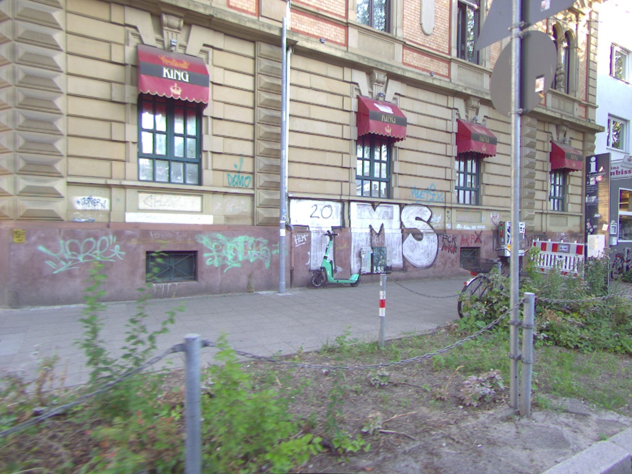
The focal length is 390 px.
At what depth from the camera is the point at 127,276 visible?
695cm

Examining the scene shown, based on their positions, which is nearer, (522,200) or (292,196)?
(292,196)

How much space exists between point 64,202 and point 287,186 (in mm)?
4077

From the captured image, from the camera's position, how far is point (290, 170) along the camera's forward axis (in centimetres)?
844

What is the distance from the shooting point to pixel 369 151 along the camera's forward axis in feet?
31.5

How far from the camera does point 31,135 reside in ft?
19.6

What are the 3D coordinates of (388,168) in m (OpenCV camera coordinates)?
(1.84, -1.69, 9.95)

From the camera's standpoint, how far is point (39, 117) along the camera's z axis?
5.98 m

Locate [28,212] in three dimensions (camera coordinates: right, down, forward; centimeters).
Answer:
(-444, -36, 602)

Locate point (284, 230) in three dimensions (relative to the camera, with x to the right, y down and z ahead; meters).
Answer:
(-0.67, -0.12, 8.17)

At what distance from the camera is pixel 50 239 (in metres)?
6.15

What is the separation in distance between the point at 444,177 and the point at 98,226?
864cm

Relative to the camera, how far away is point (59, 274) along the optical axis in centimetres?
619

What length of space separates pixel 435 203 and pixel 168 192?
7061mm

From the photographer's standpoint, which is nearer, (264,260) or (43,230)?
(43,230)

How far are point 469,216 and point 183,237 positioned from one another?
826 centimetres

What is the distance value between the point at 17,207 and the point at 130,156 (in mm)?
1832

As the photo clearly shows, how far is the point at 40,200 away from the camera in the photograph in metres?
6.11

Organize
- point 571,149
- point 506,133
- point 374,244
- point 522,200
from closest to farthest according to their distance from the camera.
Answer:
point 506,133
point 374,244
point 522,200
point 571,149

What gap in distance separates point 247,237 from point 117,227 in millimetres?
2335

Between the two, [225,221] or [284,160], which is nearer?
[225,221]

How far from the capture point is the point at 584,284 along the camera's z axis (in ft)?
20.7

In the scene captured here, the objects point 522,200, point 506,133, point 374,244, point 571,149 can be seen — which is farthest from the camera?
point 571,149
